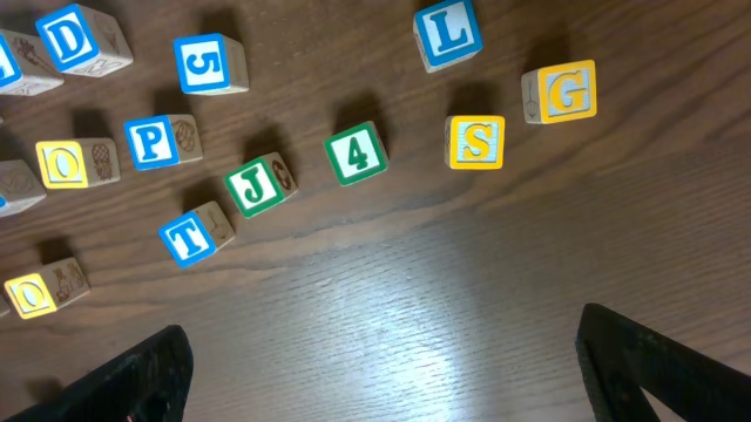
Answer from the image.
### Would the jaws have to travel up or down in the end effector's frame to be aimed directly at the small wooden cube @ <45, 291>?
down

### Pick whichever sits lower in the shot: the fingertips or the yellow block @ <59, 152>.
the fingertips

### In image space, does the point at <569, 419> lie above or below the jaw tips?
below

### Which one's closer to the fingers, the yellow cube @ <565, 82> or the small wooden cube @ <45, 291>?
yellow cube

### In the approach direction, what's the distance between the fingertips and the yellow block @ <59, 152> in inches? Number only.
6.1

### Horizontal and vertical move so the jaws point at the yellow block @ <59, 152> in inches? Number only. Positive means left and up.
(7.7, 0.2)

